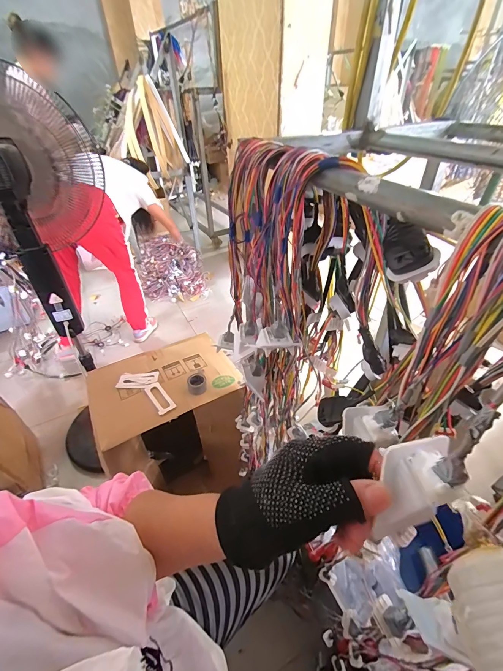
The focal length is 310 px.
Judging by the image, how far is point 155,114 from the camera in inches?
76.40

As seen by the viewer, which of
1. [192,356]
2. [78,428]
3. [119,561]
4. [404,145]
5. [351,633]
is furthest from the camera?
[78,428]

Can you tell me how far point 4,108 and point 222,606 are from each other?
1.21 metres

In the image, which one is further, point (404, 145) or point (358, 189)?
point (404, 145)

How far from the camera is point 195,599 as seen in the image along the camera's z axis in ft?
1.68

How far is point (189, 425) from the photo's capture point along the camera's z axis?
1013 mm

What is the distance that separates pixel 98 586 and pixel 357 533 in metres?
0.20

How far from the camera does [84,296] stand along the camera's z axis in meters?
2.12

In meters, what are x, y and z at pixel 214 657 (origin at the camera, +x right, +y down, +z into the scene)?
(-0.042, 0.372, 0.353)

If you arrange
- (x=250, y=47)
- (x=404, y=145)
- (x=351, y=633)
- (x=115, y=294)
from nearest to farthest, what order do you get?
(x=404, y=145) < (x=351, y=633) < (x=250, y=47) < (x=115, y=294)

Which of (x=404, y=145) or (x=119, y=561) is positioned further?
(x=404, y=145)

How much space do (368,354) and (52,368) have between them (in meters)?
1.72

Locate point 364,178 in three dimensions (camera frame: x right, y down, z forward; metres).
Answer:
(0.098, -0.136, 0.264)

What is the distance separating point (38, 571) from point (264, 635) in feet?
3.14

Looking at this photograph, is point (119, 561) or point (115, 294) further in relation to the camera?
point (115, 294)

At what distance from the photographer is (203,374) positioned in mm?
836

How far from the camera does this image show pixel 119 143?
1.96 m

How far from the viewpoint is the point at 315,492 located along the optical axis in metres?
0.20

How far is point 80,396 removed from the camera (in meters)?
1.48

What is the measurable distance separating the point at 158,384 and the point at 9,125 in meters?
0.74

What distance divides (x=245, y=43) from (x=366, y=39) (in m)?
1.78

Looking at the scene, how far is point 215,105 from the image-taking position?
220.3 cm

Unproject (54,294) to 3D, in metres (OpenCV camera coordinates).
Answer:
(-0.596, -0.124, 0.921)
